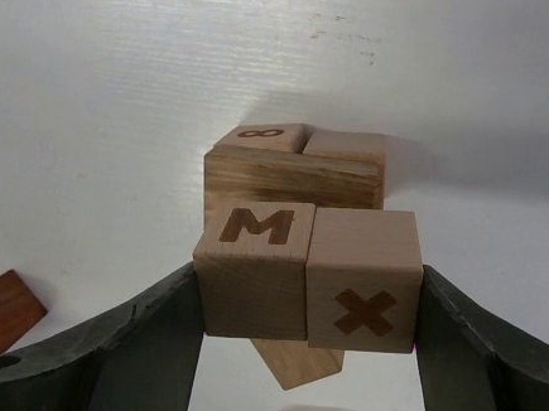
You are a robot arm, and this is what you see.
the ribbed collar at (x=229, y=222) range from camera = Not in the image.
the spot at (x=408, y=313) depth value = 130 mm.
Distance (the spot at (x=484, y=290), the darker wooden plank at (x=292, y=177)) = 111 mm.
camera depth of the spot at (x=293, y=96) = 201 mm.
